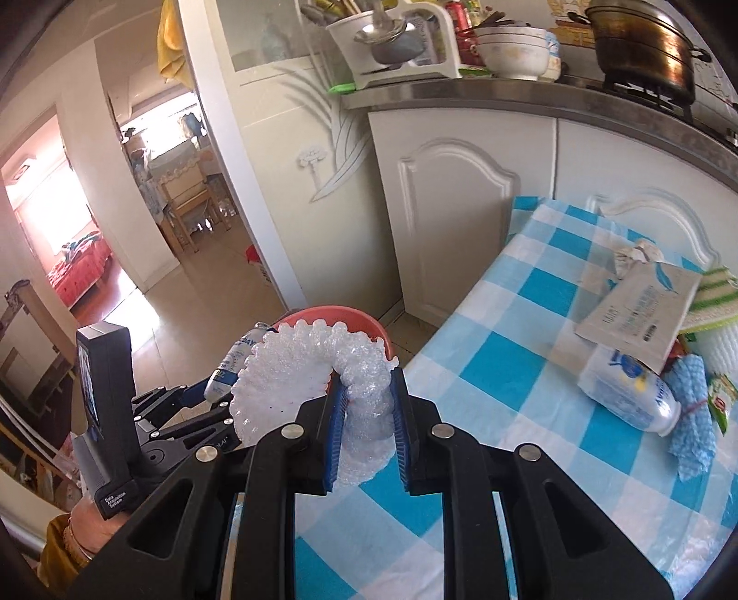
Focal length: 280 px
Operator: Next, the distance between the blue-and-white checked cloth seen at (507, 359) and pixel (474, 406). Tell me briefly.
Robot: Roughly 51 millimetres in a straight line.
Operator: I'd like to know the distance between pixel (254, 381) and pixel (199, 435). Tell me briefly.
Robot: ~67 millimetres
Operator: Which is closer: the blue-and-white checked cloth seen at (507, 359), pixel (143, 197)? Answer in a sentence.
Robot: The nearer one is the blue-and-white checked cloth seen at (507, 359).
